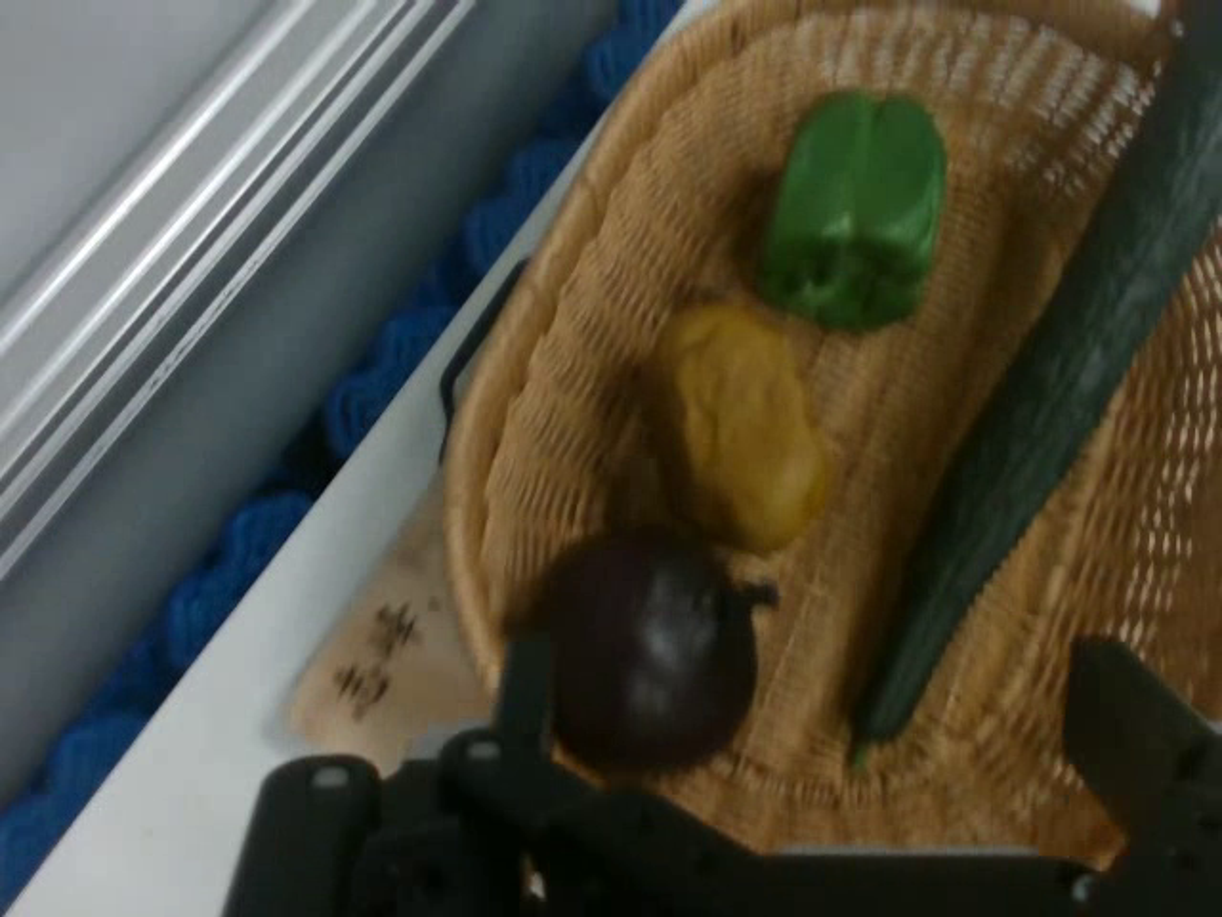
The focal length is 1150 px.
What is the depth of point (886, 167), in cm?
43.1
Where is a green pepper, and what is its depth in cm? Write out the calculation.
Pixel: (850, 237)
Edge pixels: (833, 327), (878, 100)
Size in pixels = sqrt((878 - 833)^2 + (327 - 100)^2) = 231 px
True size ≈ 8.8 cm
Distance from the camera = focal length * true size / size in pixels = 1150 * 8.8 / 231 = 43.8 cm
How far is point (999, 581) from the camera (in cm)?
43.1
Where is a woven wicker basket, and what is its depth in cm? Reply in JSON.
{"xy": [1037, 90], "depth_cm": 48.9}
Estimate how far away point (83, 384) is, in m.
0.55
